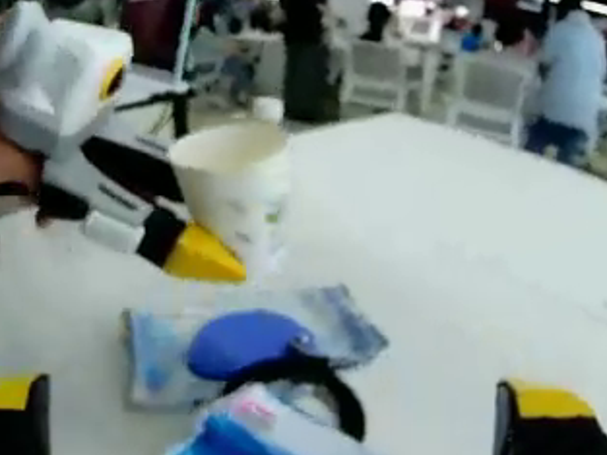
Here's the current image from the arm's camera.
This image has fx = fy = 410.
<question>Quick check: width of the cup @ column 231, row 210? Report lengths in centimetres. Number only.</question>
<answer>5.8</answer>
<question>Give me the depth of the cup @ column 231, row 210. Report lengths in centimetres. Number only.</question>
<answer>22.0</answer>
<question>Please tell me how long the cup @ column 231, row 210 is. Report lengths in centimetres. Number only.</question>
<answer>9.5</answer>
